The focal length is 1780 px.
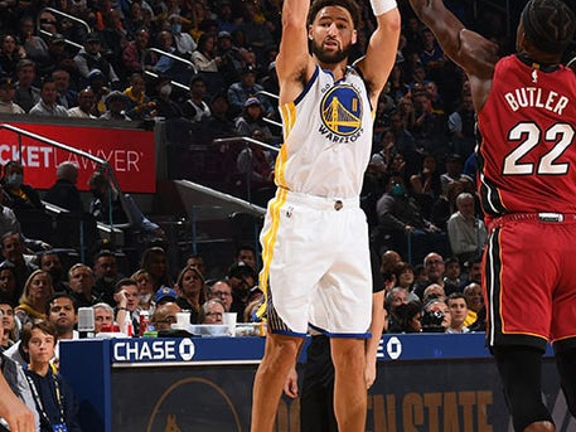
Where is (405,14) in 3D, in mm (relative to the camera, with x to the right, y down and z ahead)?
(1770, -3045, 26836)

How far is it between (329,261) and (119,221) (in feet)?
29.5

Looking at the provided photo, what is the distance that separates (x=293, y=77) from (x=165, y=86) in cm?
1232

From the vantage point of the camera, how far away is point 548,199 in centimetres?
705

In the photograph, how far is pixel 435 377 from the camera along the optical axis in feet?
41.2

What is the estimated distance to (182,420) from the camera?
11427 millimetres

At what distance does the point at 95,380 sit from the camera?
36.4ft

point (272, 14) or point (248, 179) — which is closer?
point (248, 179)

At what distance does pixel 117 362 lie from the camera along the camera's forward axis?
11149 mm

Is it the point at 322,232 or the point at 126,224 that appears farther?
the point at 126,224

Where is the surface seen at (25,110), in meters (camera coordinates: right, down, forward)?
(-2.75, -1.11, 18.69)

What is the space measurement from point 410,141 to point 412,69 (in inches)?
145

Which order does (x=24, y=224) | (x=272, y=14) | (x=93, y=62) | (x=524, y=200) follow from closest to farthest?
(x=524, y=200) → (x=24, y=224) → (x=93, y=62) → (x=272, y=14)

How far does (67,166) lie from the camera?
57.8 ft

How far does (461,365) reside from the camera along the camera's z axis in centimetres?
1269

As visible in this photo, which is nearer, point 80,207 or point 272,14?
point 80,207

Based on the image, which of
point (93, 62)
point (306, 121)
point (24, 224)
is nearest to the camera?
point (306, 121)

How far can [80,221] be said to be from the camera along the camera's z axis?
1627 centimetres

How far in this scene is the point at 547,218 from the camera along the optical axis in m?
7.02

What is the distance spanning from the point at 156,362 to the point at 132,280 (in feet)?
10.7

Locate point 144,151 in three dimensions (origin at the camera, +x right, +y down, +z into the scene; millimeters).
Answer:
(-1546, -692, 19200)

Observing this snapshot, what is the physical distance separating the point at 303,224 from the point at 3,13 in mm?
13741

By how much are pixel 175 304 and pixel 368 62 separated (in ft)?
16.0
